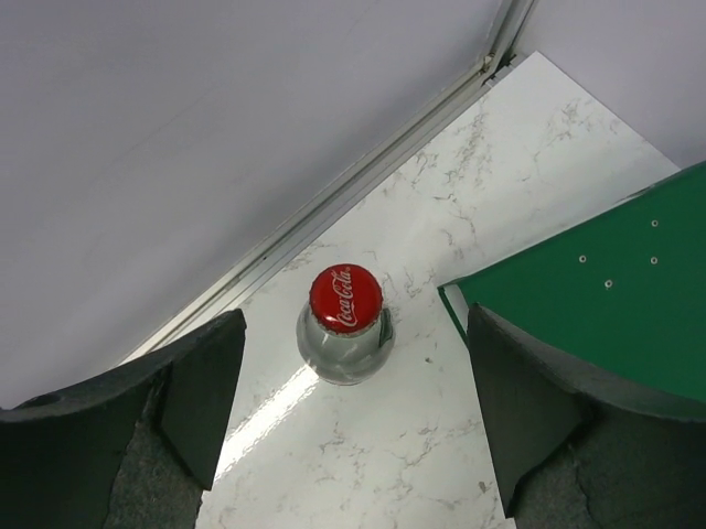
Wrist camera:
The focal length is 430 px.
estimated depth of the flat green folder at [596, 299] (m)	0.392
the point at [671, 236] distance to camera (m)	0.403
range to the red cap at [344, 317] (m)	0.158
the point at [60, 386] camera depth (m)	0.414
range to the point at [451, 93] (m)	0.542
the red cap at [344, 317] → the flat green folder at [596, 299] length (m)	0.323
